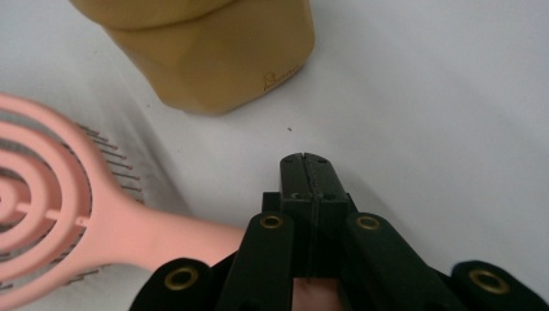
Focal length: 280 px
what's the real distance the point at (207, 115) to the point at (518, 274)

5.7 inches

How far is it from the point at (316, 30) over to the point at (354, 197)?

3.5 inches

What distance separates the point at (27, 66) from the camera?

6.0 inches

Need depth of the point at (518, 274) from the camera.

4.3 inches

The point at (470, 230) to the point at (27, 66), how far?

9.2 inches

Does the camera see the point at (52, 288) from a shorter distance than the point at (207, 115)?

yes

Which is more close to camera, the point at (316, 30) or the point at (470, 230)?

the point at (470, 230)

